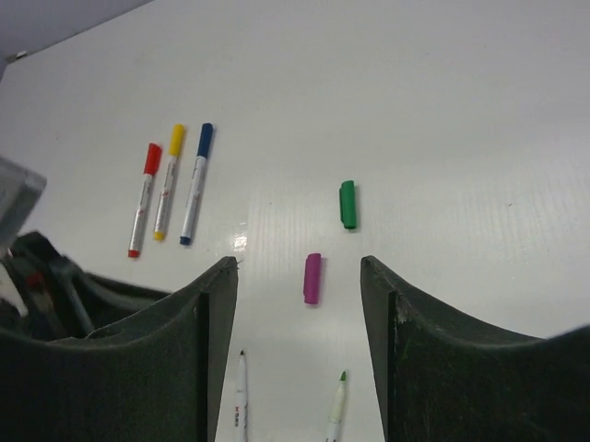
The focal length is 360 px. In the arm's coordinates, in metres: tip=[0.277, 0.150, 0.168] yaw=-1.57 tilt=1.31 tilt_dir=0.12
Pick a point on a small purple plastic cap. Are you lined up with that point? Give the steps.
Small purple plastic cap: pixel (312, 277)
Where the gripper would land if lowered vertically: (383, 314)
Error right in the picture ~ -0.054 m
Error up in the picture ~ 0.032 m
Picture right, in the arm's axes = (cos(yaw), sin(yaw)) = (cos(-1.57), sin(-1.57)) = (0.001, -1.000)
Picture up, in the arm's axes = (-sin(yaw), cos(yaw)) = (1.000, 0.001)
Move = error right * picture right + error up * picture up = -0.054 * (0.001, -1.000) + 0.032 * (1.000, 0.001) = (0.032, 0.054) m
Target = tip + move = (0.277, 0.150) + (0.032, 0.054) = (0.309, 0.204) m
Distance to move = sqrt(0.032**2 + 0.054**2) = 0.063 m
Lined up (within 0.02 m)? 0.063 >= 0.02, so no
